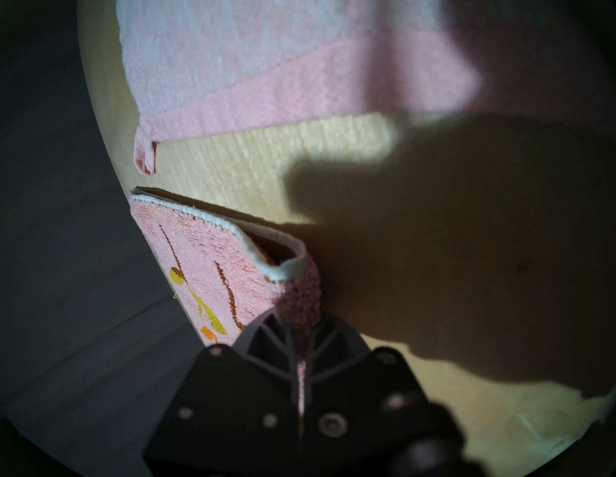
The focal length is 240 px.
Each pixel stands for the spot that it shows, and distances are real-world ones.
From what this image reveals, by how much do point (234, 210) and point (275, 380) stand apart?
8.5cm

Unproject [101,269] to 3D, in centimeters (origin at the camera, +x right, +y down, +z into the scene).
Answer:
(-70.5, 10.6, 72.5)

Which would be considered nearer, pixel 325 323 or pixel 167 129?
pixel 325 323

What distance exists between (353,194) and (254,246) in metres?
0.054

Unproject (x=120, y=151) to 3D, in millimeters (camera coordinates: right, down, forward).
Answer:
(-205, -96, 234)

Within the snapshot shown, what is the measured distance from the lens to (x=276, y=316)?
101 mm

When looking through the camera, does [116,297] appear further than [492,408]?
Yes

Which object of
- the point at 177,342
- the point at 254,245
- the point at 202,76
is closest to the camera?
the point at 202,76

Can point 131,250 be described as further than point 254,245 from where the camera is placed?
Yes

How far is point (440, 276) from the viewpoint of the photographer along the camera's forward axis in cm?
6.5

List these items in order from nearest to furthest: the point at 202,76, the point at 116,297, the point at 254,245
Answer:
the point at 202,76 < the point at 254,245 < the point at 116,297

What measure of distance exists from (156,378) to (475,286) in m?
1.263

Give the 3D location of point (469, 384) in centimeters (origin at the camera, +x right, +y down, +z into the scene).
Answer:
(5.7, 5.2, 7.5)

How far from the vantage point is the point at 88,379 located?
70.9cm

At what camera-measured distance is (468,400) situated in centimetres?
7.8

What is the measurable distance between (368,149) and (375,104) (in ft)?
0.039

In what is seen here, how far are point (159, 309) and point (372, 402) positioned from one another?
3.522ft

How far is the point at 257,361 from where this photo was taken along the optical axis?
0.239 feet

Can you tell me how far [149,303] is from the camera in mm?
871

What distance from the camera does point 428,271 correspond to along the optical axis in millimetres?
67

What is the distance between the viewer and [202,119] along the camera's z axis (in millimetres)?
97

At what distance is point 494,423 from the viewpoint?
0.243 feet

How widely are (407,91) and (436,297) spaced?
56 mm
